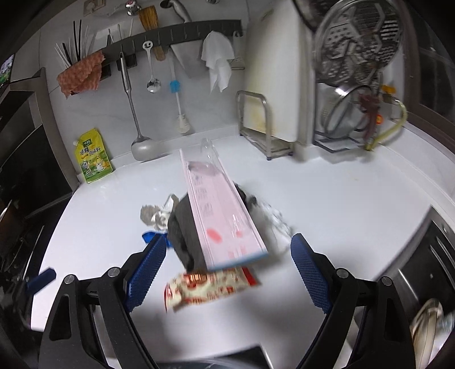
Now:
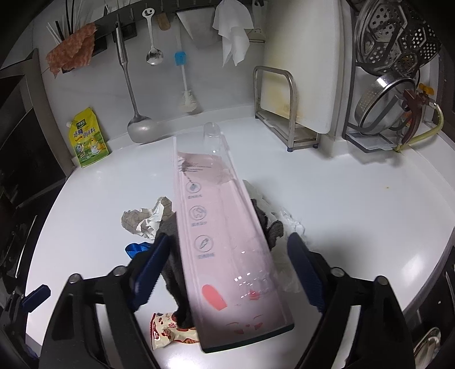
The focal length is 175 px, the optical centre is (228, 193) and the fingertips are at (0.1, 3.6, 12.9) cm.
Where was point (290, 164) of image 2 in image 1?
[270, 170]
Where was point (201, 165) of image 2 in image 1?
[201, 167]
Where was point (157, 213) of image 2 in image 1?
[168, 205]
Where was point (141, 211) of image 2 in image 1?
[154, 207]
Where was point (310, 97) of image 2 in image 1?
[281, 114]
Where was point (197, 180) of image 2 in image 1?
[199, 174]
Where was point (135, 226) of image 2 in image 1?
[150, 218]
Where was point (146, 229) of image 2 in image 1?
[158, 220]
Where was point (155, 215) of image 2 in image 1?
[167, 207]
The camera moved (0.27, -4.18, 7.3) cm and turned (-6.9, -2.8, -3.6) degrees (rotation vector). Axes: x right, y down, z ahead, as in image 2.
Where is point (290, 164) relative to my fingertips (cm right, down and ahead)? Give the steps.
Same point in image 1: (270, 170)
Lens distortion: small
Without the rotation = (270, 170) rotated by (6.9, 2.8, 3.6) degrees = (282, 151)
Shift in y = 151 - 164 = -13 px
Pixels from centre = 151 - 193 = -42 px
Depth = (focal length · move down - pixels from centre · move ahead) / shift = (175 · (-4.18) - (-42) · 7.3) / (-13) = (-731.5 - (-306.6)) / (-13) = -424.9 / (-13) = 32.7 cm
Right of the camera ≈ 12.2 cm
Down from the camera ≈ -5.8 cm
From the fingertips = (right, down, depth) - fingertips = (12.2, -5.8, 32.7) - (0.1, 3.6, 12.9) = (12.1, -9.4, 19.8) cm
Would the fingertips close on that exact spot? no
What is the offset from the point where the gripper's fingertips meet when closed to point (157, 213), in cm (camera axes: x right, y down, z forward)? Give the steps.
Same point in image 1: (168, 205)
Lens distortion: small
Without the rotation = (168, 205) rotated by (6.9, 2.8, 3.6) degrees = (177, 180)
Shift in y = 180 - 213 = -33 px
Pixels from centre = 180 - 193 = -13 px
Depth = (focal length · move down - pixels from centre · move ahead) / shift = (175 · (-4.18) - (-13) · 7.3) / (-33) = (-731.5 - (-94.9)) / (-33) = -636.6 / (-33) = 19.3 cm
Right of the camera ≈ -8.3 cm
Down from the camera ≈ 2.3 cm
From the fingertips = (right, down, depth) - fingertips = (-8.3, 2.3, 19.3) - (0.1, 3.6, 12.9) = (-8.4, -1.3, 6.4) cm
Would the fingertips close on that exact spot? no
